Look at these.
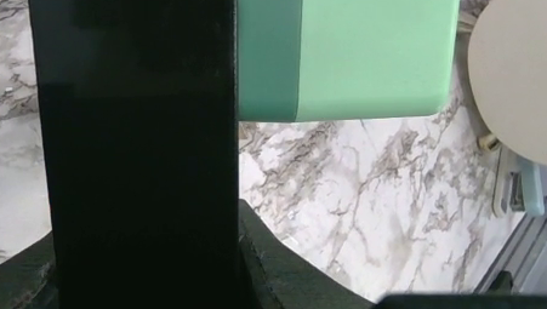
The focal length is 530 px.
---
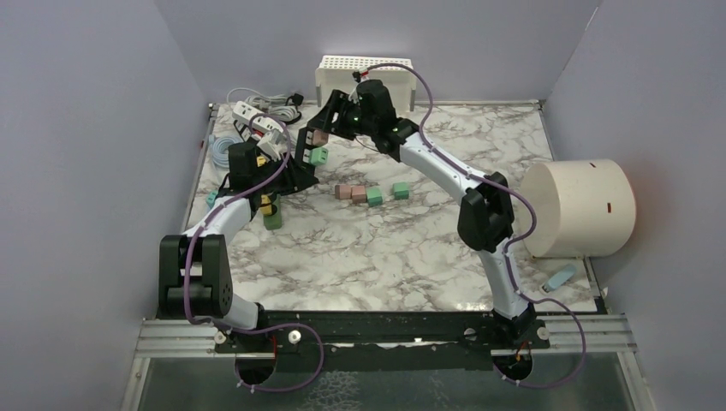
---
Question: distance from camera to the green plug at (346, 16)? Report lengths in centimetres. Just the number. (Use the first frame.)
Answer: 10.5

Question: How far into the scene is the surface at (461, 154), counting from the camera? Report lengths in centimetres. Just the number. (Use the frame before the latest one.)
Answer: 65.6

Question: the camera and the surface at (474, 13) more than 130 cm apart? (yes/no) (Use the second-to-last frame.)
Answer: no

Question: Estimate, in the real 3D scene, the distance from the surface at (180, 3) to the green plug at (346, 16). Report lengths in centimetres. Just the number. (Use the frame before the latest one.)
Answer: 3.7

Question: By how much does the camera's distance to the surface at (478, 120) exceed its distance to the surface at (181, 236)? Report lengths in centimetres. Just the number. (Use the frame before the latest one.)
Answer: 61.6

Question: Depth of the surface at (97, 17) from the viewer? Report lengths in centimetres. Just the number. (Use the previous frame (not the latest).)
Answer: 8.0

